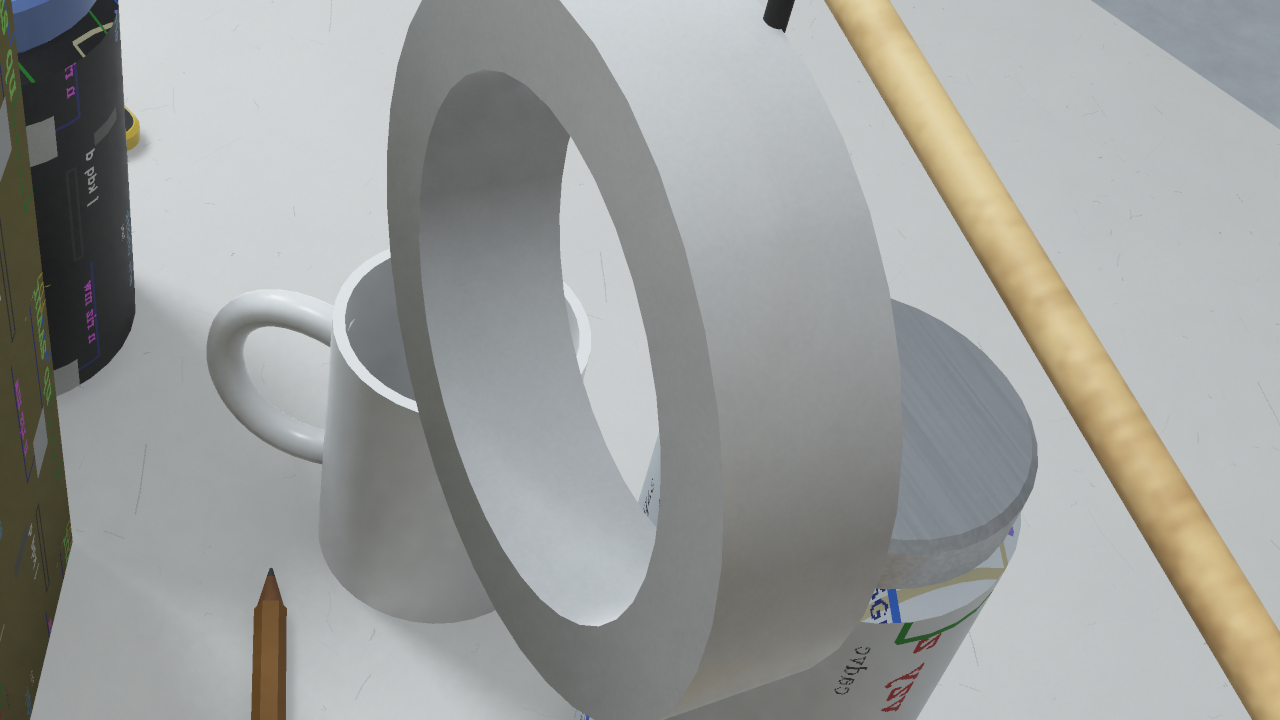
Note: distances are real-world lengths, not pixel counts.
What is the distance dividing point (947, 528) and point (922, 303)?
277mm

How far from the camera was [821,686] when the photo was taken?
317mm

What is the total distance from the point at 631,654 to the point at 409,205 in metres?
0.081

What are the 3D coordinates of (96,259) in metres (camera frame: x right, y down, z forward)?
(-0.152, -0.028, 0.432)

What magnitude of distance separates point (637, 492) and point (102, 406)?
16.2cm

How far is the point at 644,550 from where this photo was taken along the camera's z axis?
0.235 meters

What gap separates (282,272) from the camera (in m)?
0.512

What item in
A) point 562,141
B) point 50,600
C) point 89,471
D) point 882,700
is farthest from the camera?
point 89,471

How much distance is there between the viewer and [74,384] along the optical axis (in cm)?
45.3

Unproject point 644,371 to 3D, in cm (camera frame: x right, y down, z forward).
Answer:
(0.1, 0.4, 51.2)

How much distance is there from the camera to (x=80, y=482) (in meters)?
0.439

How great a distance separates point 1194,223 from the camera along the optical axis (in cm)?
63.1

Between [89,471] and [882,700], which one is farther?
[89,471]

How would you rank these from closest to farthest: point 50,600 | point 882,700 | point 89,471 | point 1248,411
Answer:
point 882,700 < point 50,600 < point 89,471 < point 1248,411

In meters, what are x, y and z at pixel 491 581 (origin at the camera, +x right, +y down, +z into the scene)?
(-0.023, 0.034, 0.241)

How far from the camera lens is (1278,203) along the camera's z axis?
25.70 inches

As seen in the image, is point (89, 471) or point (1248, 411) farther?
point (1248, 411)

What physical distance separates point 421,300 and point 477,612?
0.670 feet

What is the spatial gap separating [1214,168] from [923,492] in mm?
423

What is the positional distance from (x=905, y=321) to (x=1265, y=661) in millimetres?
204

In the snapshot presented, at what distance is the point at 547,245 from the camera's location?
249 millimetres

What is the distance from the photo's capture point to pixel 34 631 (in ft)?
1.250
